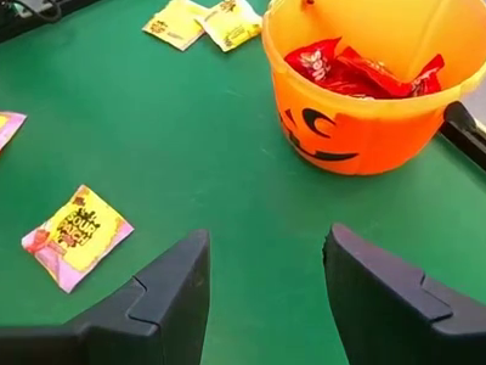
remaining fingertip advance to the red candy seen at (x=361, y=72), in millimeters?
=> about 298 mm
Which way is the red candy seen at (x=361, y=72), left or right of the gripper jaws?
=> right
